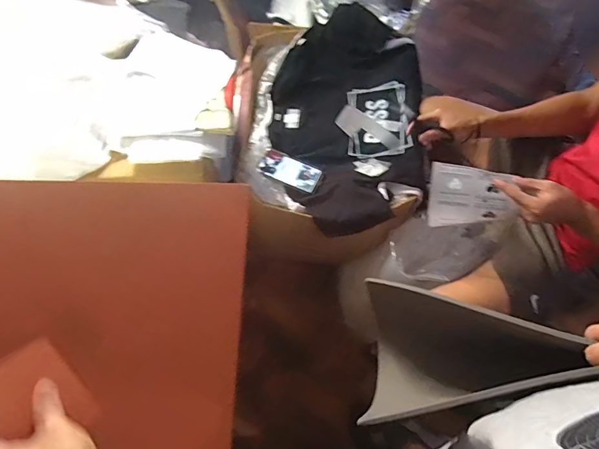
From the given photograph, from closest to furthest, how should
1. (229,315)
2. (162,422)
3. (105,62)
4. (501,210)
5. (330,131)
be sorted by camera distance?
(162,422) → (229,315) → (501,210) → (105,62) → (330,131)

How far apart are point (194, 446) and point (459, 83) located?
1947mm

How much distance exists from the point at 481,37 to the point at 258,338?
2095 mm

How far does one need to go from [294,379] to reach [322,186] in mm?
665

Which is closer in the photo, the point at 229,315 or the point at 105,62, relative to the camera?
the point at 229,315

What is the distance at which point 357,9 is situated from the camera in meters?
1.202

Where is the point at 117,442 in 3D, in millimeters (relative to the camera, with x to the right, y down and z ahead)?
(-182, 218, 386)

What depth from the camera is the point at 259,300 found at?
4.389ft

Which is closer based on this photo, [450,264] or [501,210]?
[501,210]

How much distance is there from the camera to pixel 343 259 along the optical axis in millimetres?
1257

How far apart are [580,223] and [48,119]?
1090 mm

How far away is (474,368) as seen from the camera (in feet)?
2.012

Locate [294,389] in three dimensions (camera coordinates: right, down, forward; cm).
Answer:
(-1.6, 53.9, 125.9)

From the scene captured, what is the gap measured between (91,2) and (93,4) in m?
0.013

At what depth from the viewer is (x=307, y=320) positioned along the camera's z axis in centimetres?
135.2

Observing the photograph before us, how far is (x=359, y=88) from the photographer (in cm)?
116.2

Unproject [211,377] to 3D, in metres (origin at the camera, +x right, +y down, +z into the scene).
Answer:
(-0.102, 0.178, 0.449)

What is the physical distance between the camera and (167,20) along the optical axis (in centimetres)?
122.1

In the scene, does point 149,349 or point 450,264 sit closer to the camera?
point 149,349

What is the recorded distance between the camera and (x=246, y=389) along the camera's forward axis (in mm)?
1215

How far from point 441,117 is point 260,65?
0.583 meters

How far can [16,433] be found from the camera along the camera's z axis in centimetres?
32.5

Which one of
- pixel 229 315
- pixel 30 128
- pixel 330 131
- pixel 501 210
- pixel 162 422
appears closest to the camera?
pixel 162 422
